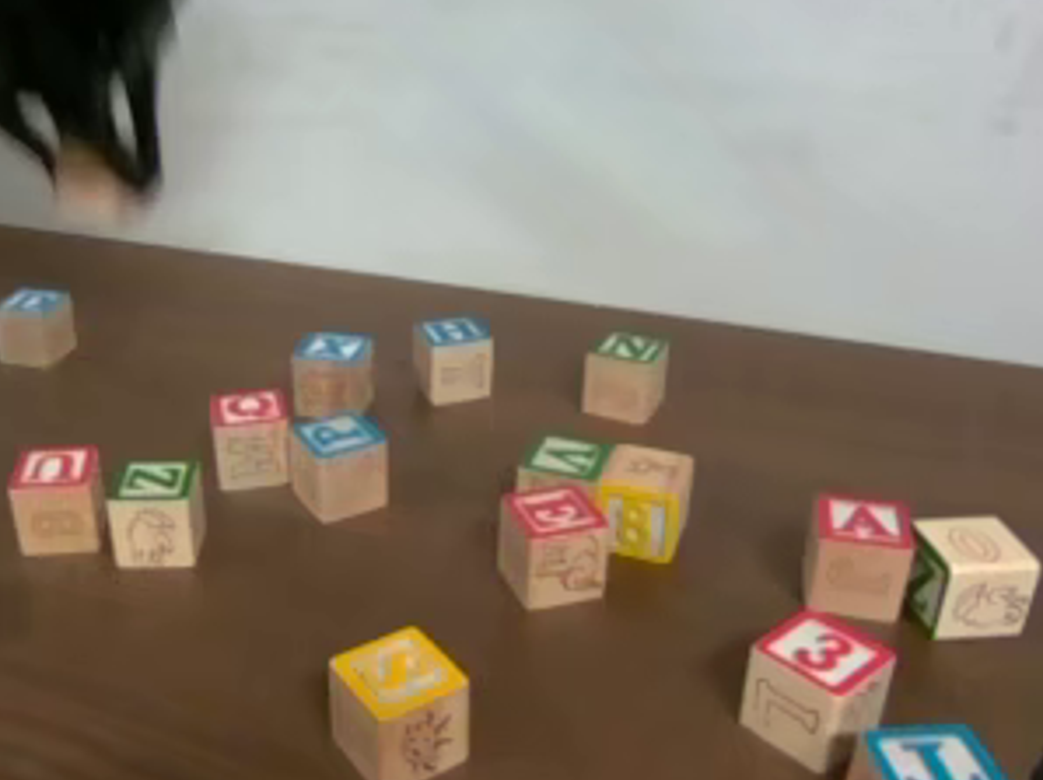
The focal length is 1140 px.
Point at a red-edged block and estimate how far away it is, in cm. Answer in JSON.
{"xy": [817, 680], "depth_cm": 32.2}
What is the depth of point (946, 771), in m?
0.288
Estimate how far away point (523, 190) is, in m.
0.626
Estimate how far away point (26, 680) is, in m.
0.376
